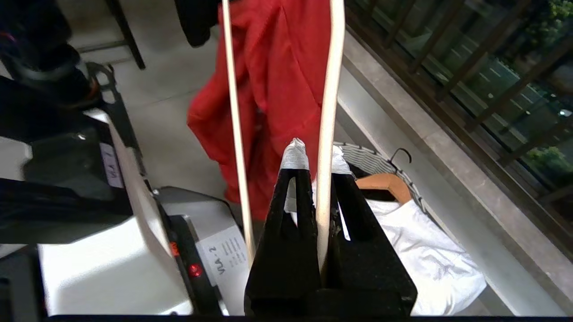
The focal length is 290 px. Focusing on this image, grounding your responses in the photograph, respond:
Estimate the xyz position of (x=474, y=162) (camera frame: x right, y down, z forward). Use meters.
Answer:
(0.536, -0.006, 0.824)

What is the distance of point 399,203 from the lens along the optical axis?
65.0 centimetres

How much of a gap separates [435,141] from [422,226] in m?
0.364

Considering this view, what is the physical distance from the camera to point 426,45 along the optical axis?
32.23 inches

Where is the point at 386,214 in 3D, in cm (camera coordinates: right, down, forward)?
(21.2, 10.8, 62.1)

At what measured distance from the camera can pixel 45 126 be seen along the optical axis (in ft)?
0.688

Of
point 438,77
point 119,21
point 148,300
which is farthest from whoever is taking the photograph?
point 119,21

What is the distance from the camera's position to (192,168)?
3.437ft

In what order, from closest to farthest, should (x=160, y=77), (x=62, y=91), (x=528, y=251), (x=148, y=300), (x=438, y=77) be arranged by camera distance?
(x=148, y=300), (x=62, y=91), (x=528, y=251), (x=438, y=77), (x=160, y=77)

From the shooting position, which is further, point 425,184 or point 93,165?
point 425,184

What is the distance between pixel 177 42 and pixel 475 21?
129.0 cm

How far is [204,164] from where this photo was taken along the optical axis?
3.494ft

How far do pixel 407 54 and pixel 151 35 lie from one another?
49.38 inches

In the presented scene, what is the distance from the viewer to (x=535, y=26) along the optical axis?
0.623 m

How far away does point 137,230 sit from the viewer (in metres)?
0.209

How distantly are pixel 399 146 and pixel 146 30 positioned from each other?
1.378 m

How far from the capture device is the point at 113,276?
218 mm

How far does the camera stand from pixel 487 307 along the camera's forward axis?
89.4 centimetres

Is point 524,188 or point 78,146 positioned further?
point 524,188

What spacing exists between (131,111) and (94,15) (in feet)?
2.225

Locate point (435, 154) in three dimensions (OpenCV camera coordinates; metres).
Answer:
(0.426, -0.029, 0.831)

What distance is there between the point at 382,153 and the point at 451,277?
0.623 m
